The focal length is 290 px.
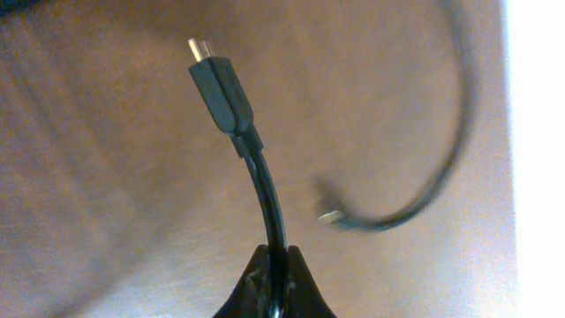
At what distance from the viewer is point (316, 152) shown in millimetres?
181

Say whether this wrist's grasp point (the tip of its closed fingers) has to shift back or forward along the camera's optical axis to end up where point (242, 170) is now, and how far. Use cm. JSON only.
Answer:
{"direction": "forward", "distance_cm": 6.1}

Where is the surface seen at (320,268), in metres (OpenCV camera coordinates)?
(0.026, 0.076, 0.199)

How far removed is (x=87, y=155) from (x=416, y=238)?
254 mm

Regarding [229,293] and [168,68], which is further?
[229,293]

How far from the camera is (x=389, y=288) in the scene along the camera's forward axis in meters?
0.248

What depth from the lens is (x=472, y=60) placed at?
0.836ft

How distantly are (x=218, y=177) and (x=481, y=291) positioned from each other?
378 mm

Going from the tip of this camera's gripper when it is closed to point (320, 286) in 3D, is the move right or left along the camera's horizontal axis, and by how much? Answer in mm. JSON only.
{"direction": "right", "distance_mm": 28}

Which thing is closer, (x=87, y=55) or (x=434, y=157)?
(x=87, y=55)

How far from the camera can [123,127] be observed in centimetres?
12.3

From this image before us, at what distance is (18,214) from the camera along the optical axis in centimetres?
11.0

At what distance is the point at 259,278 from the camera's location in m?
0.069

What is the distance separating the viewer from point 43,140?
11.0 centimetres

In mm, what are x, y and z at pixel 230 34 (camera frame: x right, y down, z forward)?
(-26, -61, 141)

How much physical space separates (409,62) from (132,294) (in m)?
0.228

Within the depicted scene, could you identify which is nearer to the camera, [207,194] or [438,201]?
[207,194]

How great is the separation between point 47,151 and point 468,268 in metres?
0.389

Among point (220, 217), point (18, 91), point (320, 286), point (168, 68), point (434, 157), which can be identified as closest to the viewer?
point (18, 91)

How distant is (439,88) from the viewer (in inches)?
9.29

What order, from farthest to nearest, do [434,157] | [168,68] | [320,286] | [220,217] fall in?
[434,157] → [320,286] → [220,217] → [168,68]

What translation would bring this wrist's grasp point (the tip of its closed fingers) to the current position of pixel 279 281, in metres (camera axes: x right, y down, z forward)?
(0.000, -0.003, -0.022)

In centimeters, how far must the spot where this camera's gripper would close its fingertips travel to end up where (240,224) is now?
7.0

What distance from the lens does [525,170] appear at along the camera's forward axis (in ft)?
1.173

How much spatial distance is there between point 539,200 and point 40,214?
1.684 ft

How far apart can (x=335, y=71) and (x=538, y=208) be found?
0.396m

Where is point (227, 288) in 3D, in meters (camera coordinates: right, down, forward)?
(-0.032, 0.074, 0.163)
